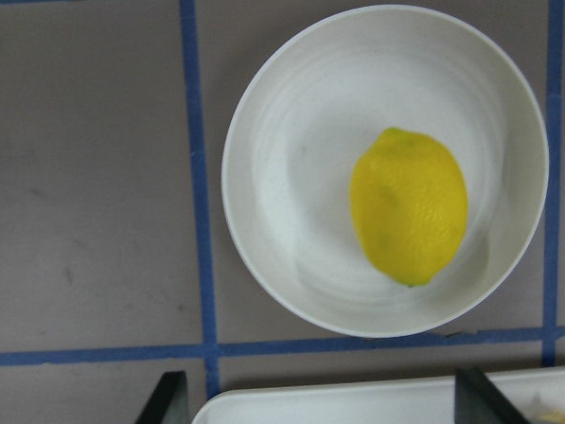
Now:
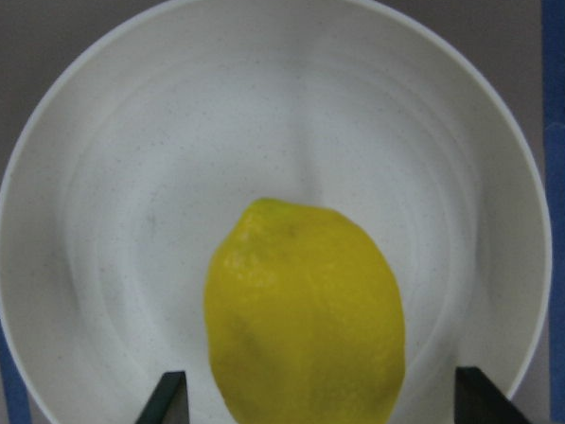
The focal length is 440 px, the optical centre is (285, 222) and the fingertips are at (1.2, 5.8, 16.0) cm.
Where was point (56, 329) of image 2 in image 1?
[245, 213]
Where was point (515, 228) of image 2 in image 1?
[527, 157]
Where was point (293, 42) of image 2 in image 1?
[399, 39]
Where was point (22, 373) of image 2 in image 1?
[235, 237]
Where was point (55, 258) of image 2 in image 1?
[245, 170]
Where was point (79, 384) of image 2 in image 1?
[257, 249]
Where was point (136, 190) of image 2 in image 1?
[295, 129]
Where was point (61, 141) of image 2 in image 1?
[261, 96]
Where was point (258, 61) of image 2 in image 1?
[376, 50]
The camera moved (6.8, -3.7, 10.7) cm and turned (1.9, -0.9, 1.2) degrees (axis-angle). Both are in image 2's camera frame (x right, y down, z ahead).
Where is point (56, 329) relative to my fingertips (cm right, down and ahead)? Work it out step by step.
In image 1: (245, 213)
Lens distortion: small
With the camera's turn undone = (245, 213) rotated by (-1.9, 0.9, -1.2) degrees = (252, 228)
Parallax in x = 252 - 56 = 196 px
Pixels from centre = 252 - 285 = -33 px
Depth = (focal length × move right - pixels from centre × move ahead) / parallax = (440 × 6.8 - (-33) × 10.7) / 196 = (2992 - (-353.1)) / 196 = 3345.1 / 196 = 17.1 cm
Right of the camera = (x - centre x) × depth / focal length = (56 - 285) × 17.1 / 440 = -8.9 cm
Down from the camera = (y - centre y) × depth / focal length = (329 - 222) × 17.1 / 440 = 4.2 cm
Offset = (right, down, depth) - fingertips = (-8.9, 4.2, 17.1) - (1.2, 5.8, 16.0) = (-10.1, -1.6, 1.1) cm
Would the fingertips close on that exact spot? no
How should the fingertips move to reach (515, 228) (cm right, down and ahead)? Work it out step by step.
In image 1: (527, 157)
Lens distortion: small
With the camera's turn undone = (527, 157) rotated by (-1.9, 0.9, -1.2) degrees = (534, 166)
Parallax in y = 166 - 228 = -62 px
Pixels from centre = 166 - 222 = -56 px
Depth = (focal length × move down - pixels from centre × move ahead) / parallax = (440 × (-3.7) - (-56) × 10.7) / (-62) = (-1628 - (-599.2)) / (-62) = -1028.8 / (-62) = 16.6 cm
Right of the camera = (x - centre x) × depth / focal length = (515 - 285) × 16.6 / 440 = 8.7 cm
Down from the camera = (y - centre y) × depth / focal length = (228 - 222) × 16.6 / 440 = 0.2 cm
Offset = (right, down, depth) - fingertips = (8.7, 0.2, 16.6) - (1.2, 5.8, 16.0) = (7.5, -5.6, 0.6) cm
Would the fingertips close on that exact spot? no
